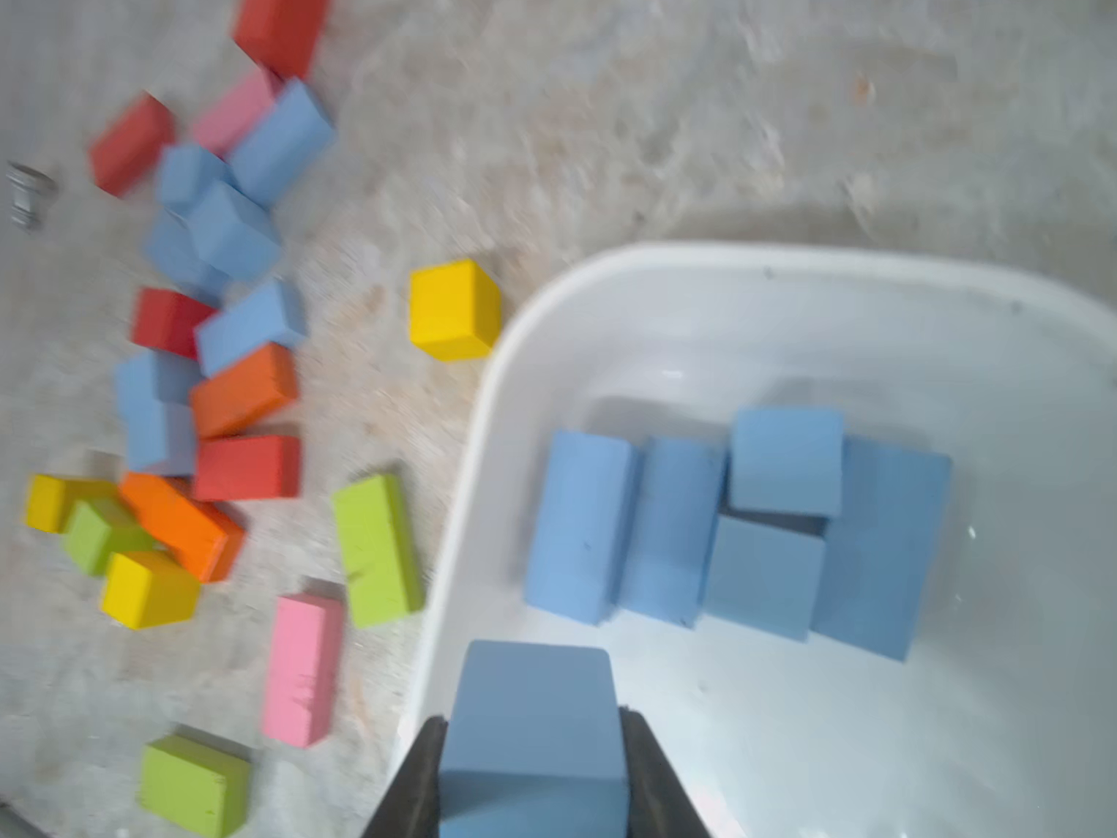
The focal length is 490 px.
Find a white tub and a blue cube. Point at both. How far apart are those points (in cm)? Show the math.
White tub: at (990, 309), depth ≈ 11.5 cm
Blue cube: at (531, 748), depth ≈ 7.6 cm
Difference in the image plane ≈ 13.0 cm
Depth difference = 11.5 - 7.6 = 3.9 cm
Distance = sqrt(difference in the image plane^2 + depth difference^2) = sqrt(13.0^2 + 3.9^2) = 13.6 cm
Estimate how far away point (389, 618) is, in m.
0.22
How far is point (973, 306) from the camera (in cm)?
11.6
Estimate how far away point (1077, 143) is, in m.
0.16
